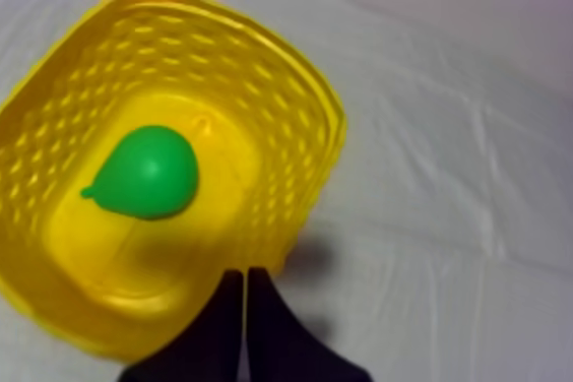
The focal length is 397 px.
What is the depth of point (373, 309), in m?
0.297
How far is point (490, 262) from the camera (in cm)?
33.4
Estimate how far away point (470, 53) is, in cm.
41.4
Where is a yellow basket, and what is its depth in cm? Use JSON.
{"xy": [19, 162], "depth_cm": 21.5}
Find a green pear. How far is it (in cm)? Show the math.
Position in the image: (147, 173)
Edges: (123, 214), (182, 136)
Size in pixels = sqrt((182 - 123)**2 + (214 - 136)**2) = 98 px
True size ~ 6.9 cm
Distance = focal length * true size / size in pixels = 397 * 6.9 / 98 = 28.0 cm
